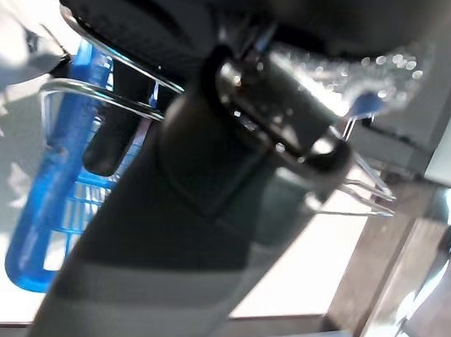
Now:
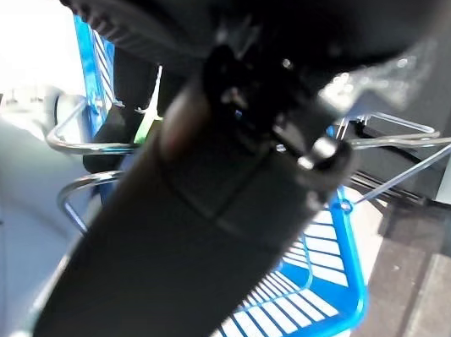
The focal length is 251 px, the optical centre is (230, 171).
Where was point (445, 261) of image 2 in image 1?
[426, 224]
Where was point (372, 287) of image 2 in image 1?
[362, 245]
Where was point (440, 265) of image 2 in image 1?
[422, 227]
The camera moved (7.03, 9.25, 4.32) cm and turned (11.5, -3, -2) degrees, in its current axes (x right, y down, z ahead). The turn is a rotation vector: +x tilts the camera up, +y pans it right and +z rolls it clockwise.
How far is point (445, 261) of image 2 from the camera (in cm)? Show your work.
Same point in image 1: (426, 224)
Lens distortion: small
Without the rotation = (426, 224) rotated by (-11.5, 3, 2) degrees = (460, 292)
Shift in y = 292 - 261 = 31 px
Pixels from centre = 292 - 171 = 121 px
Depth = (focal length · move down - pixels from centre · move ahead) / shift = (251 · 9.25 - 121 · 4.32) / 31 = (2321.75 - 522.72) / 31 = 1799.03 / 31 = 58.0 cm
